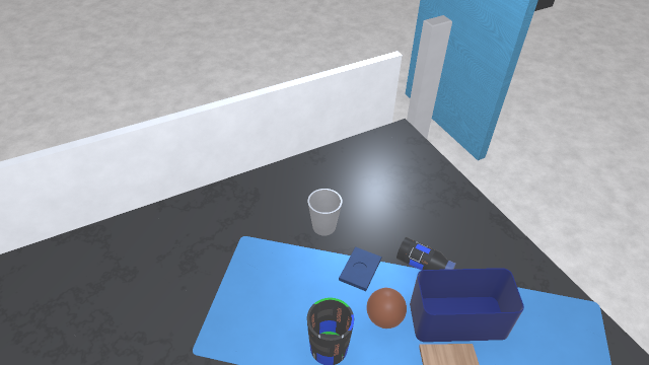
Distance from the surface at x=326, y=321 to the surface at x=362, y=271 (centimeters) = 13.8
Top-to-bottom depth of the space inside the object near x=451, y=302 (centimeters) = 8.6
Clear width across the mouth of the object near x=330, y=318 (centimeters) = 6.4
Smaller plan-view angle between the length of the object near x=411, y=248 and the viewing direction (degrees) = 61
